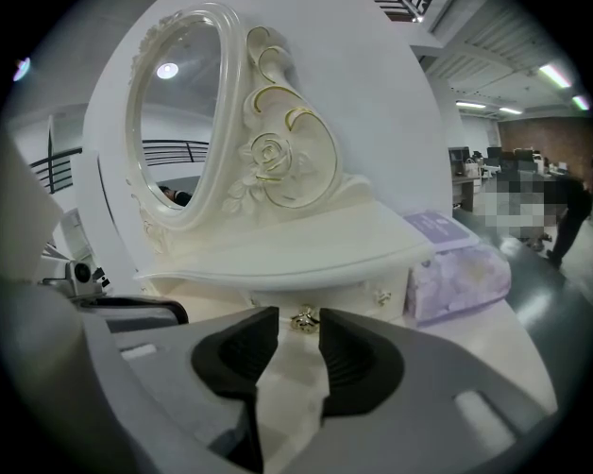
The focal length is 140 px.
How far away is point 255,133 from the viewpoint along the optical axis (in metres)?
0.181

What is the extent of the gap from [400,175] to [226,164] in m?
0.268

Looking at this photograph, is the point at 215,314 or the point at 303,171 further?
the point at 215,314

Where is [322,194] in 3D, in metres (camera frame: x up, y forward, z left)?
(0.057, 0.188, -0.035)

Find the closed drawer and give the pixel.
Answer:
(359, 297)

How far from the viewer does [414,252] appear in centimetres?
7.0

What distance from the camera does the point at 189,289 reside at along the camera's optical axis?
320 mm

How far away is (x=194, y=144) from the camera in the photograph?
12.781 feet

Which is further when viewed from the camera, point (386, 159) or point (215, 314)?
point (215, 314)

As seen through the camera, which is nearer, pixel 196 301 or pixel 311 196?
pixel 311 196

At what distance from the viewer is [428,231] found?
117mm

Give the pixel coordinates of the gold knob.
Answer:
[304, 321]

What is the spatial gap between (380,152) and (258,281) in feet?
0.720

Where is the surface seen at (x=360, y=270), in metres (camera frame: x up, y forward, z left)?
(-0.019, 0.076, -0.037)

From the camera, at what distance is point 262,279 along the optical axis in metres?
0.097

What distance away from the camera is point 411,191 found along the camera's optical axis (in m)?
0.175

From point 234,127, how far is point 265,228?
0.548ft

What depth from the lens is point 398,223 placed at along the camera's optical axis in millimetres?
103

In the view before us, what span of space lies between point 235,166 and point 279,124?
9.6cm
